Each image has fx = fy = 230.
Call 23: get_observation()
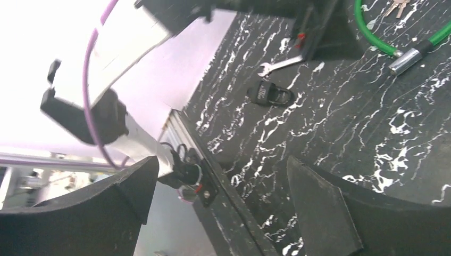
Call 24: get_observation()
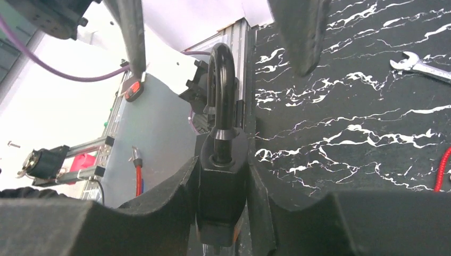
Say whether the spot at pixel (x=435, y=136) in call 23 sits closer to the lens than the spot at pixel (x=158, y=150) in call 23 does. yes
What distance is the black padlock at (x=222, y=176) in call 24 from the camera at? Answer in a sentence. Relative to the camera, the black padlock at (x=222, y=176) in call 24 sits at a depth of 10.8 centimeters.
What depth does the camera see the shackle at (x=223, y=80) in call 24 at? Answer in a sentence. Measured from the camera, the shackle at (x=223, y=80) in call 24 is 10.3 centimeters away.
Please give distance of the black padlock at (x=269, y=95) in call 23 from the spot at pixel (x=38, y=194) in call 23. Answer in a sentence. The vector from the black padlock at (x=269, y=95) in call 23 to the spot at pixel (x=38, y=194) in call 23 has a length of 93.1 centimeters.
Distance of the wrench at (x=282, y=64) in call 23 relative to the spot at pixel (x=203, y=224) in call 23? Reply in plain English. Straight-line distance, the spot at pixel (x=203, y=224) in call 23 to the wrench at (x=282, y=64) in call 23: 47.0 centimeters.
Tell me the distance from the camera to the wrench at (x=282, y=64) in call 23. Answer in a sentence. The distance between the lens and the wrench at (x=282, y=64) in call 23 is 54.7 centimeters.
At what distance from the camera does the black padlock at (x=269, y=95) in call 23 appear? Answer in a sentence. The black padlock at (x=269, y=95) in call 23 sits 53.3 centimeters from the camera.
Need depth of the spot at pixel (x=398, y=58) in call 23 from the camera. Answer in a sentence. The camera's distance to the spot at pixel (x=398, y=58) in call 23 comes out to 35.7 centimeters.
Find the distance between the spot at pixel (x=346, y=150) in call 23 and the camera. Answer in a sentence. The scene depth at the spot at pixel (x=346, y=150) in call 23 is 40.4 centimeters.
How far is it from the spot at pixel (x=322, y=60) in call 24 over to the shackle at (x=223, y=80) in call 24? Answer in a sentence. The distance of the spot at pixel (x=322, y=60) in call 24 from the shackle at (x=223, y=80) in call 24 is about 44.3 centimeters.
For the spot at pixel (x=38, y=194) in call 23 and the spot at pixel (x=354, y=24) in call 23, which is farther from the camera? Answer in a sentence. Of the spot at pixel (x=38, y=194) in call 23 and the spot at pixel (x=354, y=24) in call 23, the one sitting further away is the spot at pixel (x=38, y=194) in call 23.
